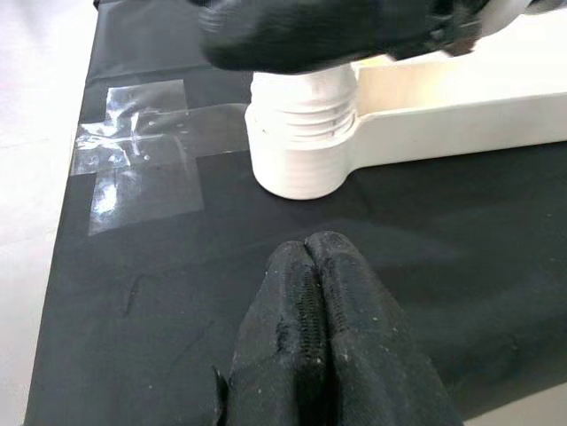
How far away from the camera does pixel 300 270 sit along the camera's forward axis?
71 millimetres

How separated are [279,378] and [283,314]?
1.1cm

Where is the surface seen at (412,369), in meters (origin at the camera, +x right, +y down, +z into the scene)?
(0.019, 0.023, 0.052)

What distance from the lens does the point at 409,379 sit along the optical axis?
1.99 inches

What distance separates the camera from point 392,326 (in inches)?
2.27

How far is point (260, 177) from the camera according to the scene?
197 millimetres

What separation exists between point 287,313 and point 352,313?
11 mm

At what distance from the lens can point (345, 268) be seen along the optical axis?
0.228 ft

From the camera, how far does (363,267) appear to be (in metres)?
0.07

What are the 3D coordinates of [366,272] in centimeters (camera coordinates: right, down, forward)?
(1.6, 1.2, 6.9)

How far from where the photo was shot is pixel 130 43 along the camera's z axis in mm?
327

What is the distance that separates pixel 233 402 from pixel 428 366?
30 millimetres

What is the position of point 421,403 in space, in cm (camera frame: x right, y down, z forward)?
(1.8, 2.6, 4.8)

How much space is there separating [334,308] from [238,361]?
18 millimetres

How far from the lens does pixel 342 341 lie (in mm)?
56

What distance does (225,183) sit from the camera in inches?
8.12
